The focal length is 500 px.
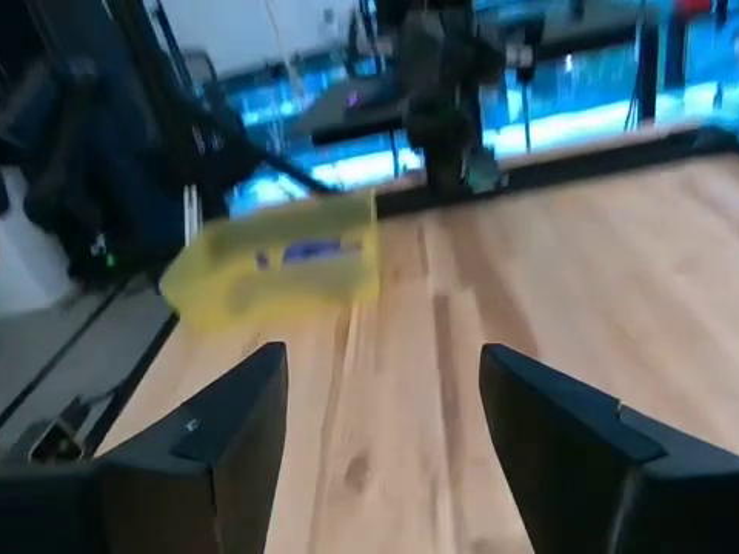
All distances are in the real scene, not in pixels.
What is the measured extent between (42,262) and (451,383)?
316.8 centimetres

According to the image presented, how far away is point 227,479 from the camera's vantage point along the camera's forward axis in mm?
64

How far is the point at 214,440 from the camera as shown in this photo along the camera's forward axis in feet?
0.209

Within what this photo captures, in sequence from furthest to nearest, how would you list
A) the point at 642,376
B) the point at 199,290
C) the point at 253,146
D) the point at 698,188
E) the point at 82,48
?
the point at 82,48 > the point at 253,146 > the point at 698,188 > the point at 199,290 > the point at 642,376

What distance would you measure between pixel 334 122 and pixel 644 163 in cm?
64.4

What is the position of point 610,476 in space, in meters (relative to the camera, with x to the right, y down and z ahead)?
(0.031, 0.026, 0.065)

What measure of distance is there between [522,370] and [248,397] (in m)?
0.049

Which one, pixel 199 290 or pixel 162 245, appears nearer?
pixel 199 290

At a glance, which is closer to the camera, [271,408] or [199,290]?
[271,408]

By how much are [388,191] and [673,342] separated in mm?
471

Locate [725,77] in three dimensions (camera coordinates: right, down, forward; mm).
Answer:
(2166, -1215, 3103)

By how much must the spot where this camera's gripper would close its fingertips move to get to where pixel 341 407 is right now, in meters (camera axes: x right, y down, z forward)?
(-0.031, 0.092, 0.317)

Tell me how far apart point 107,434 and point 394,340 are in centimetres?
28.7

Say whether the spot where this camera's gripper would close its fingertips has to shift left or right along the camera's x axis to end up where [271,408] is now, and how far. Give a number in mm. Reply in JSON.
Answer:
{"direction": "left", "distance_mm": 23}

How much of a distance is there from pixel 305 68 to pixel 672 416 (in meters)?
3.340

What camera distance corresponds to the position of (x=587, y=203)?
2.106 ft

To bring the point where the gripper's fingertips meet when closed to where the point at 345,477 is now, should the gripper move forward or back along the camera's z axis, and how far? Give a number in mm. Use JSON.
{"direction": "forward", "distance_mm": 253}

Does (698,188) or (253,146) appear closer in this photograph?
(698,188)

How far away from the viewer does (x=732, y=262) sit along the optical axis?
478 mm

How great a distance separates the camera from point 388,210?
0.748 m

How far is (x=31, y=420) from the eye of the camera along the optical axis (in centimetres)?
193.1

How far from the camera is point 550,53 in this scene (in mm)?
981

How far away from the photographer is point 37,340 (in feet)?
8.364

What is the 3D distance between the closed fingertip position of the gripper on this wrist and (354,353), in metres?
0.381

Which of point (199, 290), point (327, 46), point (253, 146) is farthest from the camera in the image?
point (327, 46)

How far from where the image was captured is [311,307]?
0.577 m

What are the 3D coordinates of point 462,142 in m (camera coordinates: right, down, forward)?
(0.127, -0.185, 0.693)
